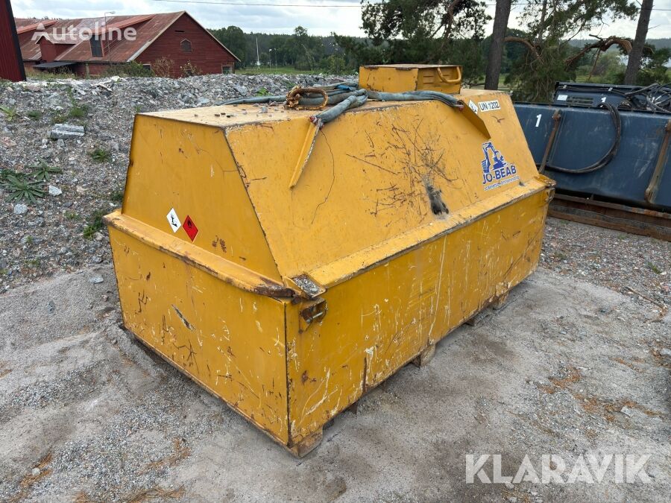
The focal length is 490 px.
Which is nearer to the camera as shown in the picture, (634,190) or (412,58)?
(634,190)

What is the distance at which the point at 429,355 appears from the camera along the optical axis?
11.1 feet

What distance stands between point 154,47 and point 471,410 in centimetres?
2348

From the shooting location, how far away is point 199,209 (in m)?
2.57

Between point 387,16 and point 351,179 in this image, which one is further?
point 387,16

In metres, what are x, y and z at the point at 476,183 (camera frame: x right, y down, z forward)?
(1.00, -0.48, 3.48)

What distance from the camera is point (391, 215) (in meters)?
2.80

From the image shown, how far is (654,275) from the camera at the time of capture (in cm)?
490

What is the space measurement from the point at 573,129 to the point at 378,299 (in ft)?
16.2

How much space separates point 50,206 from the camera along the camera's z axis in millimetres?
5078

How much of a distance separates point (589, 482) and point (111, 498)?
7.98ft

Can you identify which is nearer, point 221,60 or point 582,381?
point 582,381

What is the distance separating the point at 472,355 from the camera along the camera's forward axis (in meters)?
3.59

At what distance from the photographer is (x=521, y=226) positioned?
3963 mm

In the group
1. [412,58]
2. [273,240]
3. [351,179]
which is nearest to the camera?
[273,240]

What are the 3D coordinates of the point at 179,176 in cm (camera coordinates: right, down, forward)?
(-85, -40, 264)

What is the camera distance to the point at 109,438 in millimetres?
2750

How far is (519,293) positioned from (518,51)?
1487 centimetres

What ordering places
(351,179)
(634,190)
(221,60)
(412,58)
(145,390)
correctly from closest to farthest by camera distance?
(351,179) < (145,390) < (634,190) < (412,58) < (221,60)

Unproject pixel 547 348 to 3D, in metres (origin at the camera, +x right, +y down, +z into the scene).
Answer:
(1.61, 0.74, 3.72)

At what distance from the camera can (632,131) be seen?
581 cm

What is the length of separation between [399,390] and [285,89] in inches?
313

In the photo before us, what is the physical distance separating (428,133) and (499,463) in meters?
2.04
